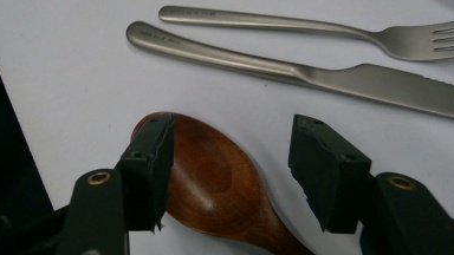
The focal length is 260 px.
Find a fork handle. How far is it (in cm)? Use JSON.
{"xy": [174, 14], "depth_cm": 16.4}
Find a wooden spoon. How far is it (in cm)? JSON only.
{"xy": [220, 204], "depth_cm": 10.4}
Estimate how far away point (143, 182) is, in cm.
6.6
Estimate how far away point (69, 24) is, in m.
0.177
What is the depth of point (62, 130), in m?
0.141
